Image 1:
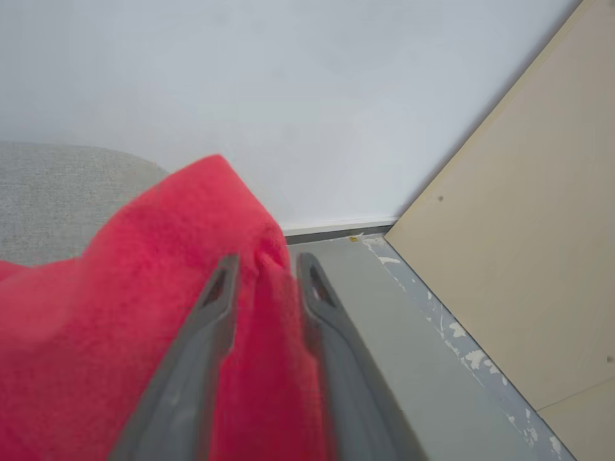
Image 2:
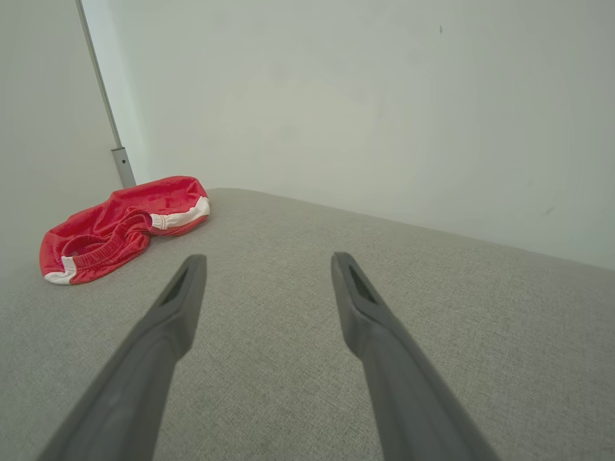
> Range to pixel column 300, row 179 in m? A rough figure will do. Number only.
0.73
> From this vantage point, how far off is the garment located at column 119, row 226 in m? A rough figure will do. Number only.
0.41
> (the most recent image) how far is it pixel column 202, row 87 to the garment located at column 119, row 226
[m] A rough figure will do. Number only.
0.55
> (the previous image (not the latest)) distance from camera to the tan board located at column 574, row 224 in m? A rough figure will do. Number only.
0.57
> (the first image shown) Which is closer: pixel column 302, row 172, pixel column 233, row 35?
pixel column 233, row 35
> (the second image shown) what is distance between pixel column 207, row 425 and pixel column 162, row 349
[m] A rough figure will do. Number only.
0.15
